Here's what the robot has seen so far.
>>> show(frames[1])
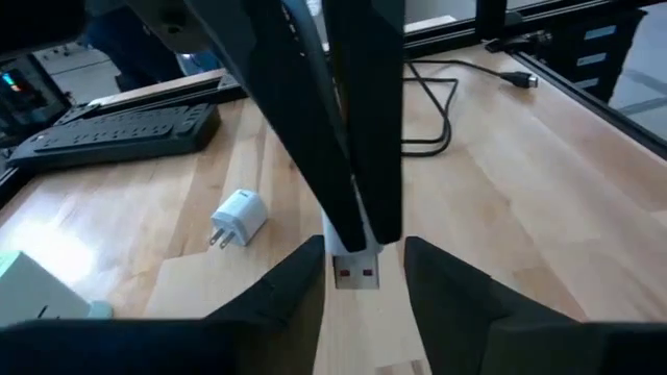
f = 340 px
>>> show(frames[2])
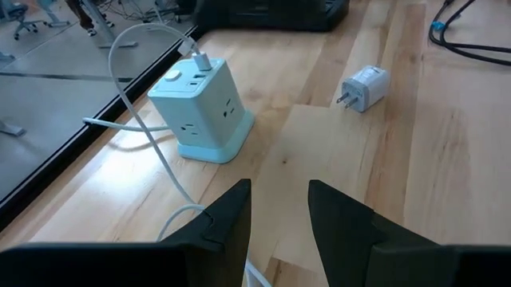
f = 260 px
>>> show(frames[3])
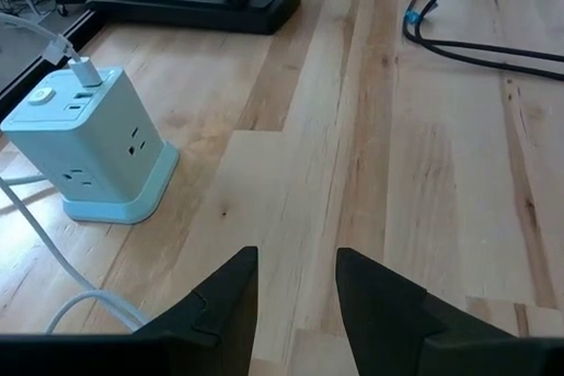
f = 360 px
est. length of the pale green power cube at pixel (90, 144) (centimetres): 12
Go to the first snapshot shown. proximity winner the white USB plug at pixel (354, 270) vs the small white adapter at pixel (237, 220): white USB plug
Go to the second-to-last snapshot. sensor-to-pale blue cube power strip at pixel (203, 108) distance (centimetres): 24
